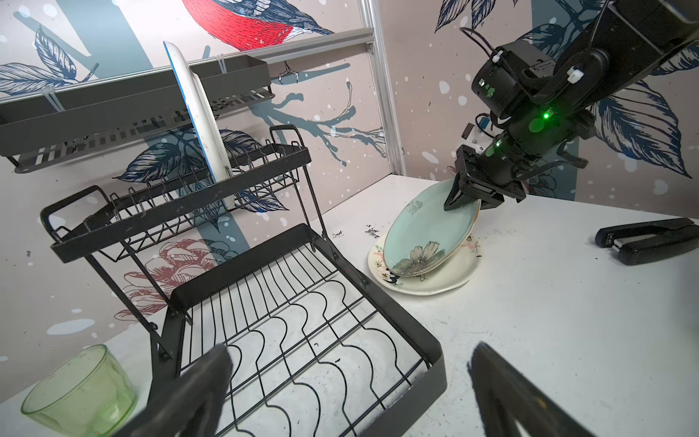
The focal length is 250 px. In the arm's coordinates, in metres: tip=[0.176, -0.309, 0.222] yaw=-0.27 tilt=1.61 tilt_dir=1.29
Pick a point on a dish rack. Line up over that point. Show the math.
Dish rack: at (338, 363)
Going straight down, the gripper lands: below the image
Offset right in the image ≈ -0.060 m
Offset up in the image ≈ 0.150 m
Image right, in the arm's axes = (cos(yaw), sin(yaw)) = (cos(-0.27), sin(-0.27)) = (0.964, -0.267)
Image up, in the arm's axes = (-sin(yaw), cos(yaw)) = (0.267, 0.964)
Move = offset right × image right + offset up × image up = -0.060 × (0.964, -0.267) + 0.150 × (0.267, 0.964) = (-0.018, 0.161) m
New position = tip + move = (0.176, -0.309) + (-0.018, 0.161) = (0.158, -0.148) m
Distance to move = √((-0.018)² + 0.161²) = 0.162 m
Lined up to begin with (within 0.02 m)? 0.162 ≥ 0.02, so no
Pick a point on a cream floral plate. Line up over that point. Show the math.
Cream floral plate: at (457, 269)
Going straight down, the gripper lands: below the image
Offset right in the image ≈ 0.140 m
Offset up in the image ≈ 0.265 m
Image right, in the arm's axes = (cos(yaw), sin(yaw)) = (cos(-0.27), sin(-0.27)) = (0.964, -0.267)
Image up, in the arm's axes = (-sin(yaw), cos(yaw)) = (0.267, 0.964)
Move = offset right × image right + offset up × image up = 0.140 × (0.964, -0.267) + 0.265 × (0.267, 0.964) = (0.206, 0.218) m
New position = tip + move = (0.176, -0.309) + (0.206, 0.218) = (0.382, -0.091) m
Distance to move = √(0.206² + 0.218²) = 0.300 m
Lined up to begin with (within 0.02 m)? 0.300 ≥ 0.02, so no
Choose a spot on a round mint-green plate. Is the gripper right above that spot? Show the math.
Round mint-green plate: at (428, 232)
Going straight down, the gripper lands: below the image
Offset right in the image ≈ 0.113 m
Offset up in the image ≈ 0.314 m
Image right, in the arm's axes = (cos(yaw), sin(yaw)) = (cos(-0.27), sin(-0.27)) = (0.964, -0.267)
Image up, in the arm's axes = (-sin(yaw), cos(yaw)) = (0.267, 0.964)
Move = offset right × image right + offset up × image up = 0.113 × (0.964, -0.267) + 0.314 × (0.267, 0.964) = (0.193, 0.273) m
New position = tip + move = (0.176, -0.309) + (0.193, 0.273) = (0.369, -0.036) m
Distance to move = √(0.193² + 0.273²) = 0.334 m
Lined up (within 0.02 m)? 0.334 ≥ 0.02, so no
